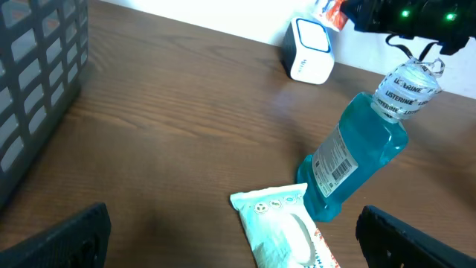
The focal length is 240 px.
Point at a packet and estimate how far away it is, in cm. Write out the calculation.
Location: (288, 245)
Opposite edges: (250, 245), (312, 220)
Apparent span = sqrt((312 - 250)**2 + (245 - 220)**2) = 67 px
True span ~ 6.2 cm
Distance = focal length * true span / apparent span = 240 * 6.2 / 67 = 22.2 cm
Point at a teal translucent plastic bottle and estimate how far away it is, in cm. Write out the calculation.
Location: (369, 138)
Opposite edges: (326, 140), (366, 180)
Apparent span = sqrt((366 - 326)**2 + (180 - 140)**2) = 57 px
True span ~ 5.4 cm
Distance = focal length * true span / apparent span = 240 * 5.4 / 57 = 22.7 cm
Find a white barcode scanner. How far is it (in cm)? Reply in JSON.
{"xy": [308, 55], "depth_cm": 45.6}
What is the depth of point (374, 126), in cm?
20.7
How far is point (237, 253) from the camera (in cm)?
22.0
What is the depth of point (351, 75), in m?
0.60
